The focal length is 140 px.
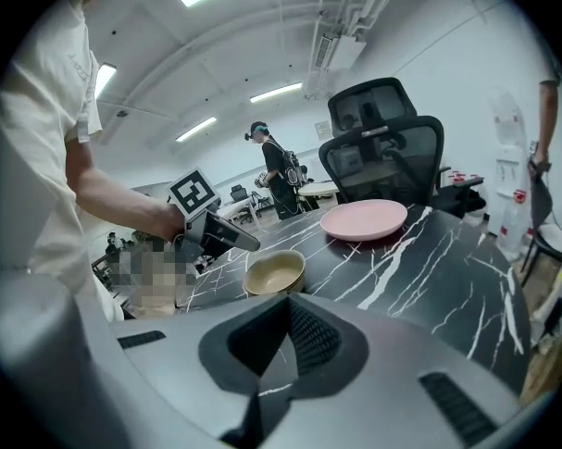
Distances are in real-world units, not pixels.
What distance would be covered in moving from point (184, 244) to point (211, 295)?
6.96 inches

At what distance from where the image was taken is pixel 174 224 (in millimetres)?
207

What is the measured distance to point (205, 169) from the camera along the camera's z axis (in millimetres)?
4415

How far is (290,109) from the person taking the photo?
11.775ft

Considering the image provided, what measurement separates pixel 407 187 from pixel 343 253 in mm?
477

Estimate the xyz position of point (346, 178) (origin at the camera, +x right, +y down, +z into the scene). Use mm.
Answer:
(298, -212, 582)

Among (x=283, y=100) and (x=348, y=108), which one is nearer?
(x=348, y=108)

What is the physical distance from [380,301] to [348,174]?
54.9 cm

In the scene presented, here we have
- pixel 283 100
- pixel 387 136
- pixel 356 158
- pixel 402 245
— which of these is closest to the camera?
pixel 402 245

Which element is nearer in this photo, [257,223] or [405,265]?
[405,265]

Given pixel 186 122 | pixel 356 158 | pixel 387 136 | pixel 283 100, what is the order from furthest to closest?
pixel 283 100, pixel 186 122, pixel 356 158, pixel 387 136

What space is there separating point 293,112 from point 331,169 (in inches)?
173.31

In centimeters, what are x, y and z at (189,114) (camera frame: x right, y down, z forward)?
(-242.5, -288.2, 275.0)

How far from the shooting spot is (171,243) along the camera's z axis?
0.217 meters

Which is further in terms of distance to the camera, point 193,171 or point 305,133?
point 305,133

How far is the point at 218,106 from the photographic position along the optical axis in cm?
295.5

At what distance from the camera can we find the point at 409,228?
270 millimetres

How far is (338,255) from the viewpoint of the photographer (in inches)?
11.54

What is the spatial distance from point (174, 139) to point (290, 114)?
144.16 inches

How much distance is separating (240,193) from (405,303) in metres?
4.721

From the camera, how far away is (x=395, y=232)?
28.0cm

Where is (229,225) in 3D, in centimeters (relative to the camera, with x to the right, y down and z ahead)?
(-9.2, 0.2, 24.0)

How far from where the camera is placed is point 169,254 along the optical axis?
209 millimetres
